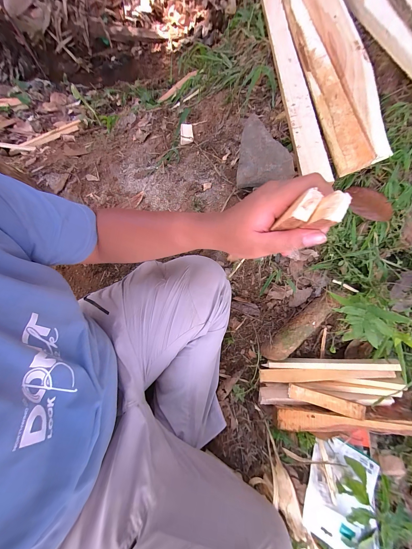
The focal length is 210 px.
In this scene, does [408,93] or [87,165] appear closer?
[408,93]

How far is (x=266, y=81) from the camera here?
580mm

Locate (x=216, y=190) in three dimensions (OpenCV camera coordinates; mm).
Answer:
(26, -220, 552)

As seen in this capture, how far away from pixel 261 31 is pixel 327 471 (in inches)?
48.37

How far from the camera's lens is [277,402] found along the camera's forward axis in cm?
53.3

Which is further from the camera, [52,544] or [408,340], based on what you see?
[408,340]

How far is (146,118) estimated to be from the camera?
746mm

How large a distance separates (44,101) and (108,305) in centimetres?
156.8

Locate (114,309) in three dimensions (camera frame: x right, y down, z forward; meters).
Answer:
(-0.191, 0.074, 0.439)

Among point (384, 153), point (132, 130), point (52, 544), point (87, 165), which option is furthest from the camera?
point (132, 130)

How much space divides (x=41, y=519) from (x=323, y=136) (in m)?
0.753

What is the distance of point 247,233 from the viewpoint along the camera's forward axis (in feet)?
0.791

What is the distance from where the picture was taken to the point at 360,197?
465 millimetres

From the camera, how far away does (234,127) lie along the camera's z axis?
58.4cm

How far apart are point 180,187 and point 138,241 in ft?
1.021

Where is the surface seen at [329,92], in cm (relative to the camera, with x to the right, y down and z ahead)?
(27.8, -41.2, 47.9)

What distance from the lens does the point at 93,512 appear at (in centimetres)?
31.5

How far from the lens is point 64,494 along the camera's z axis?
22.9cm

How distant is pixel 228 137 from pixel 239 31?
43.3 centimetres

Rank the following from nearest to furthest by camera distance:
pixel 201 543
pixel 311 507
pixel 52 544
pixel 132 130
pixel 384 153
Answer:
pixel 52 544, pixel 201 543, pixel 384 153, pixel 311 507, pixel 132 130

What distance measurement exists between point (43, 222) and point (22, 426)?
0.237 metres

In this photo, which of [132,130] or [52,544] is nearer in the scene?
[52,544]

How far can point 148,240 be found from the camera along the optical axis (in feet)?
1.086
